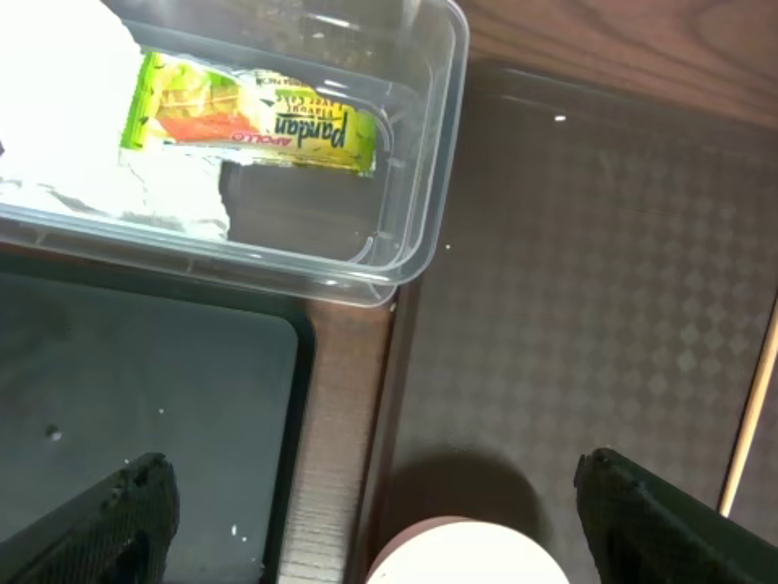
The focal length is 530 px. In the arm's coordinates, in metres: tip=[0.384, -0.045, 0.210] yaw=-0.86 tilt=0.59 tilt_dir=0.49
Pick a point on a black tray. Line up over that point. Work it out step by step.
Black tray: at (198, 398)
Going straight down, the gripper lands at: (317, 395)
Error right in the image ≈ -0.068 m
Error up in the image ≈ -0.002 m
Image right, in the arm's axes = (cos(yaw), sin(yaw)) = (cos(-0.86), sin(-0.86)) = (0.652, -0.758)
Image up, in the arm's axes = (-sin(yaw), cos(yaw)) = (0.758, 0.652)
Move = error right × image right + error up × image up = -0.068 × (0.652, -0.758) + (-0.002) × (0.758, 0.652) = (-0.046, 0.050) m
Target = tip + move = (0.384, -0.045) + (-0.046, 0.050) = (0.338, 0.005) m
Distance to move = √((-0.046)² + 0.050²) = 0.068 m
Lined up before the move (within 0.02 m)? 0.068 ≥ 0.02, so no
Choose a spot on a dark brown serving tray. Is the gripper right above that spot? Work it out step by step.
Dark brown serving tray: at (587, 307)
Going straight down, the gripper lands at: (317, 395)
Error right in the image ≈ 0.170 m
Error up in the image ≈ 0.055 m
Image right, in the arm's axes = (cos(yaw), sin(yaw)) = (cos(-0.86), sin(-0.86)) = (0.652, -0.758)
Image up, in the arm's axes = (-sin(yaw), cos(yaw)) = (0.758, 0.652)
Move = error right × image right + error up × image up = 0.170 × (0.652, -0.758) + 0.055 × (0.758, 0.652) = (0.153, -0.093) m
Target = tip + move = (0.384, -0.045) + (0.153, -0.093) = (0.537, -0.138) m
Distance to move = √(0.153² + (-0.093)²) = 0.179 m
Lined up (within 0.02 m)? 0.179 ≥ 0.02, so no
